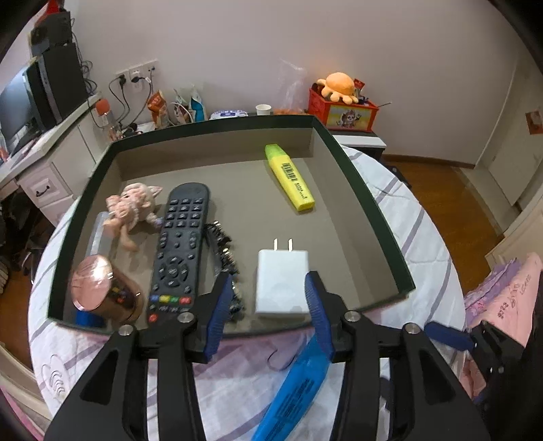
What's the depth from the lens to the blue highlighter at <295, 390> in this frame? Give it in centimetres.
Roughly 11.0 centimetres from the viewpoint.
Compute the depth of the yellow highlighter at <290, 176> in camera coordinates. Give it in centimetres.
Looks like 22.5 centimetres.
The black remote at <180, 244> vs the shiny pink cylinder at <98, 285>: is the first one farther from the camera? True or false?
true
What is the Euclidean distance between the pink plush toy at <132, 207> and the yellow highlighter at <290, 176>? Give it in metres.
~0.164 metres
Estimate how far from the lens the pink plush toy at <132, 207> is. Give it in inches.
Approximately 6.3 inches.
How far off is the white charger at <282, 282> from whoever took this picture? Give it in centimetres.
14.7 centimetres from the camera.
